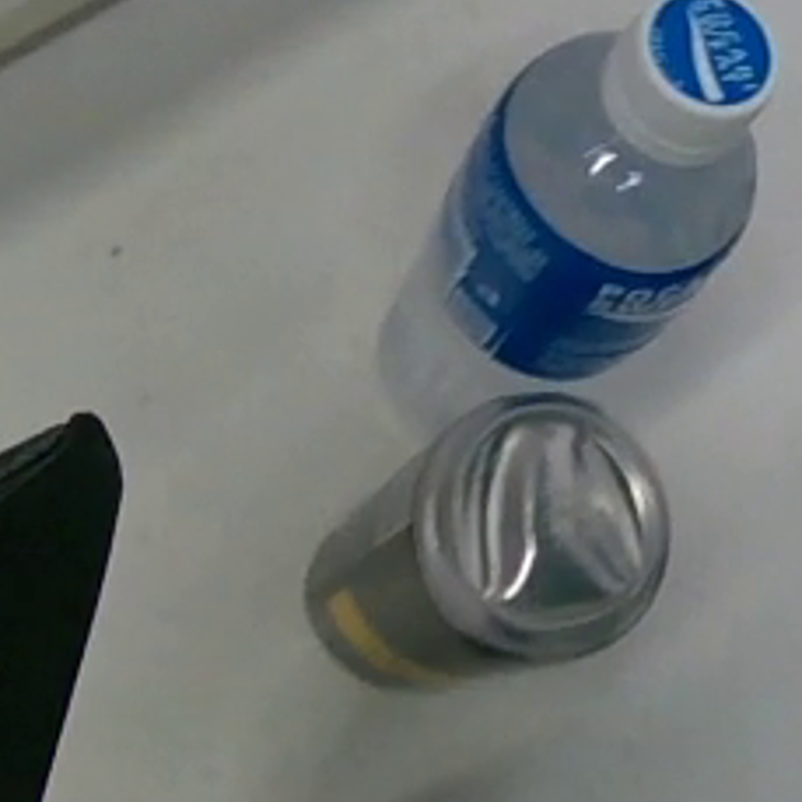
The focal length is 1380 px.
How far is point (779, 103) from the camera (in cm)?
51.3
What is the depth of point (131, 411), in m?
0.408
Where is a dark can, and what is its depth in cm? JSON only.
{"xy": [509, 548], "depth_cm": 27.7}
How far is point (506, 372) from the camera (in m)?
0.352
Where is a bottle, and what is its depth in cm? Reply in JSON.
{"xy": [604, 190], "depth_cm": 28.3}
